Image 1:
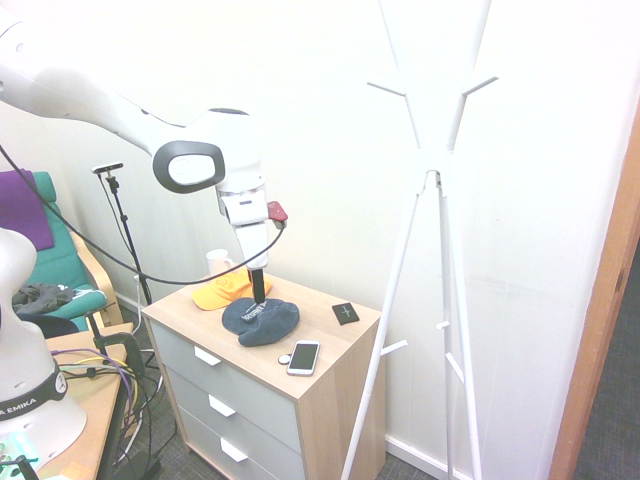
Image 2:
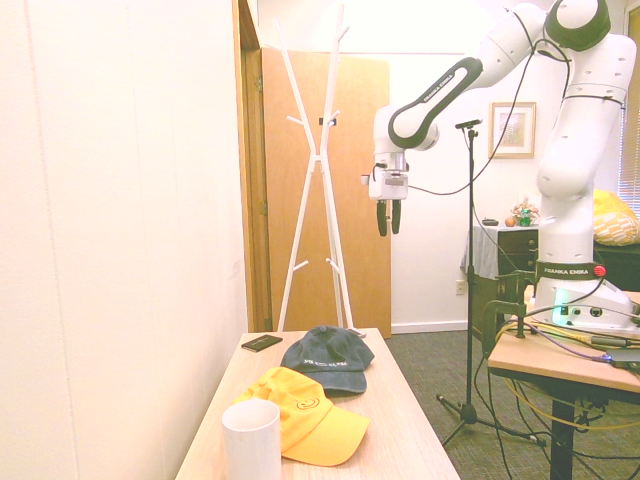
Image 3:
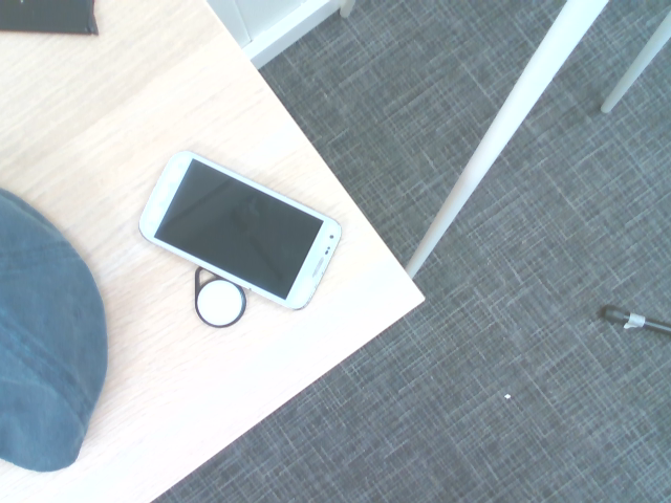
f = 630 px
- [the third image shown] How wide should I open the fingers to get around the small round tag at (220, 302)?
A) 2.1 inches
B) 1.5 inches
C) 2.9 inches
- B
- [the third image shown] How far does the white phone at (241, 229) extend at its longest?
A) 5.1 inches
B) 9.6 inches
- A
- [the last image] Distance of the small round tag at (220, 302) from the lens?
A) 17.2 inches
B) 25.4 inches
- A
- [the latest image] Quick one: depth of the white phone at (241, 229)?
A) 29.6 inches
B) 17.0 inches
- B
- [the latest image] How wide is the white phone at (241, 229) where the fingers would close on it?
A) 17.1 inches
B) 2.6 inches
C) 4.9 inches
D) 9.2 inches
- B
